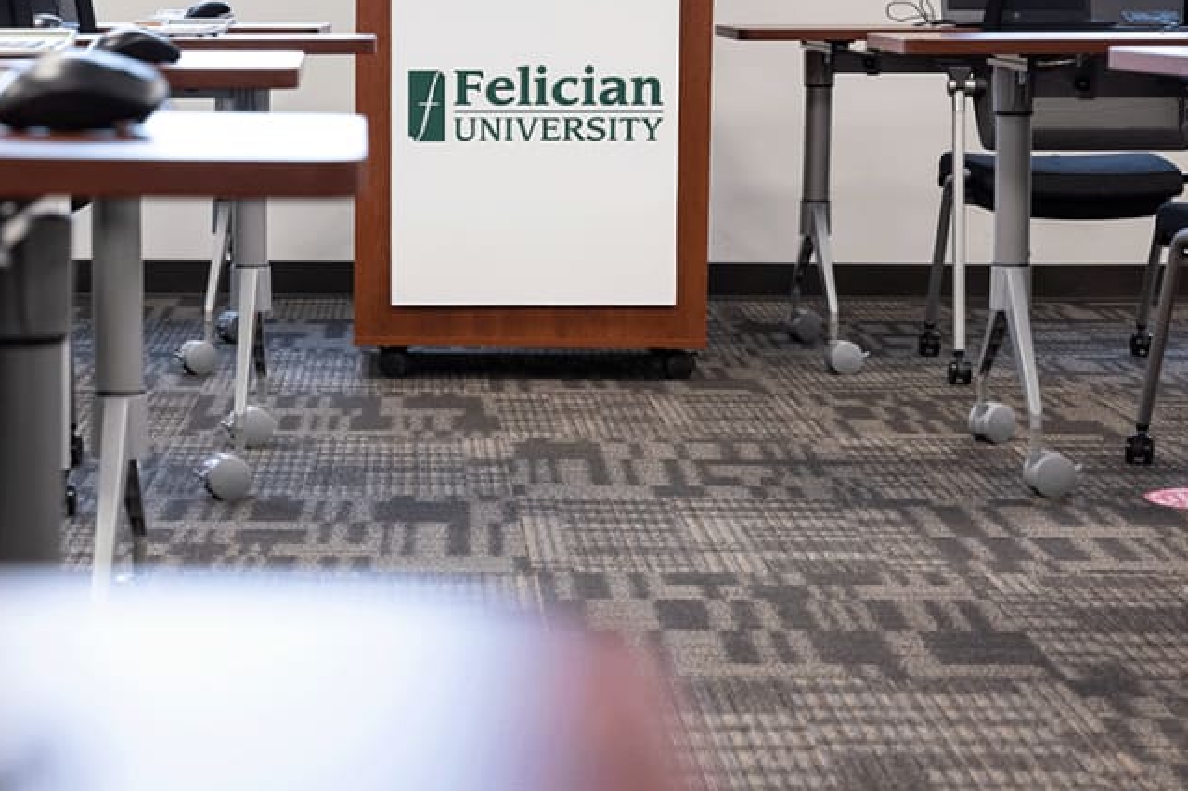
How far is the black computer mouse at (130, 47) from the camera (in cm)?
209.2
